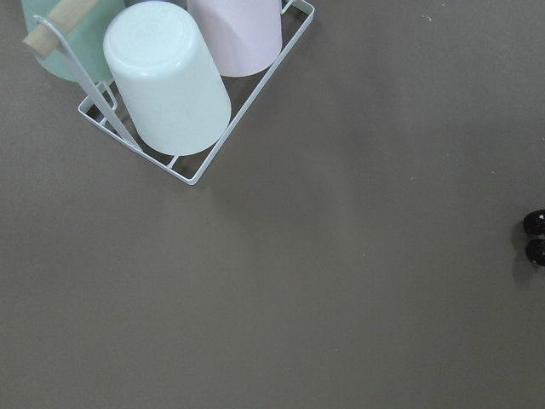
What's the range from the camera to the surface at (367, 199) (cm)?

The camera is 38.2 cm from the surface at (367, 199).

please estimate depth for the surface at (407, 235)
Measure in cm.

About 37.6 cm.

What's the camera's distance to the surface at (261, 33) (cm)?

Depth: 28.6 cm.

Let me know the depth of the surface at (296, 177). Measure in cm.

The camera is 38.4 cm from the surface at (296, 177).

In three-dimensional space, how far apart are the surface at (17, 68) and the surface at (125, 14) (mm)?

235 mm

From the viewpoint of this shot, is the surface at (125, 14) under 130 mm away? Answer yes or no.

No

